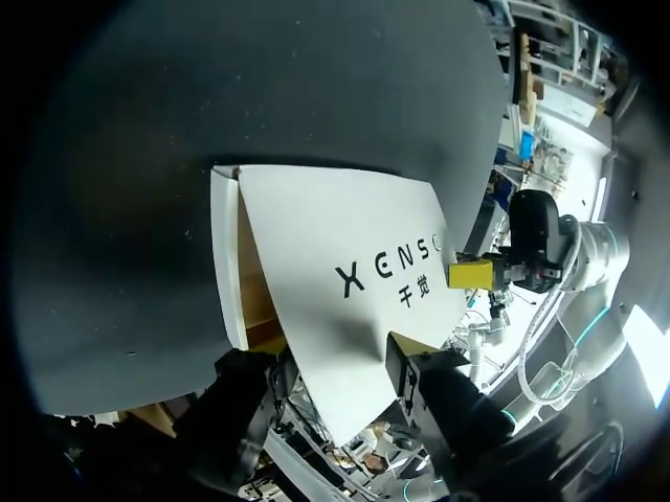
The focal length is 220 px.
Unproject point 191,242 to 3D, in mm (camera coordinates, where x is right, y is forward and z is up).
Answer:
(-95, 112, 10)

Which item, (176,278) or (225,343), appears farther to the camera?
(225,343)

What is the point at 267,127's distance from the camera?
4.44 inches

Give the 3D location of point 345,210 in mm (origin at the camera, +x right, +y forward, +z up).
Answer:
(1, 117, 26)

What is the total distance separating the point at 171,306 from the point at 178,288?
0.055 feet

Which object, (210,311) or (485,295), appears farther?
(485,295)

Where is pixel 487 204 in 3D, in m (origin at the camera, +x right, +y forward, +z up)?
(0.724, 0.928, 0.276)

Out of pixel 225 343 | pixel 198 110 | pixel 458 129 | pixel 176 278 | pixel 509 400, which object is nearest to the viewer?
pixel 198 110

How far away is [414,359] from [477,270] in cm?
12.5

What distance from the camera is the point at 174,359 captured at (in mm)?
129

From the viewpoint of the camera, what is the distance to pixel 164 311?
11.3 centimetres

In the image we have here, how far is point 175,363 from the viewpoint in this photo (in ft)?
0.431

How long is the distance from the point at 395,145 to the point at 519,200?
6.31 inches

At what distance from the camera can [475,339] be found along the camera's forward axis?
1.173 meters

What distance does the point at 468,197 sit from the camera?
0.459 meters

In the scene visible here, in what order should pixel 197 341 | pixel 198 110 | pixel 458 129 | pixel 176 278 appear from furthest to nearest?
1. pixel 458 129
2. pixel 197 341
3. pixel 176 278
4. pixel 198 110

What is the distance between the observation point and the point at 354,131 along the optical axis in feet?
0.521

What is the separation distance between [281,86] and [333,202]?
0.086m

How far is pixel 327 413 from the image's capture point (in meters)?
0.090

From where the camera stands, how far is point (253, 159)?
0.389ft

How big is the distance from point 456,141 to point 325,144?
0.270m

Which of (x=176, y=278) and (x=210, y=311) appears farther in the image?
(x=210, y=311)

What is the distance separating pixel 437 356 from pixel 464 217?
51.1 cm
